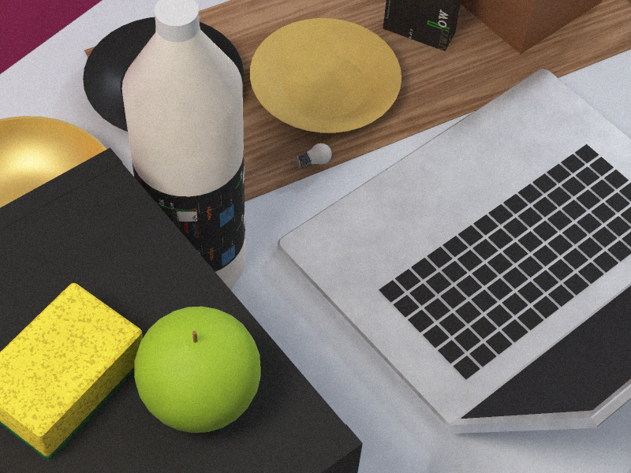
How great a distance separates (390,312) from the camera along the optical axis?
104.8 cm

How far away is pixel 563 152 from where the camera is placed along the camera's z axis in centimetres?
115.3

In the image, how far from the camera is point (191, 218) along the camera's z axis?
3.140ft

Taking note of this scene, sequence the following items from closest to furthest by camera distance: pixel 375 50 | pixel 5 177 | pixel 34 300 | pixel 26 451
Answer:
pixel 26 451, pixel 34 300, pixel 5 177, pixel 375 50

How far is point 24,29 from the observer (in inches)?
63.42

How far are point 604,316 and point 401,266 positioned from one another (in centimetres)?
18.0

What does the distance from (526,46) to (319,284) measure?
1.179ft

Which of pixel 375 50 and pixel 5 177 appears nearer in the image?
pixel 5 177

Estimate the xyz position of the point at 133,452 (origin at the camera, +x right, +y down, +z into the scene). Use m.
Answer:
(-0.114, 0.136, 0.766)

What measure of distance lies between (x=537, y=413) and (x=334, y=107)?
425 mm

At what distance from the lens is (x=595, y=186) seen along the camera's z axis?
1131 millimetres

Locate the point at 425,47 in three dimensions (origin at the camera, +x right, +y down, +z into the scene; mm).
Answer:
(112, -192, 1238)

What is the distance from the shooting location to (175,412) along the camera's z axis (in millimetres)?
729

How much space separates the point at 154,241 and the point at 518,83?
1.609 feet

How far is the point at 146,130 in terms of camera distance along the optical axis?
877mm

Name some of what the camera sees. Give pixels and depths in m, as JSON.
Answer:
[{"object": "laptop", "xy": [491, 265], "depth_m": 1.078}, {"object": "bottle", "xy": [190, 135], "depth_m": 0.871}]

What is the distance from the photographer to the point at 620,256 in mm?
1088

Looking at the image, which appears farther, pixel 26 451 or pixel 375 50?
pixel 375 50
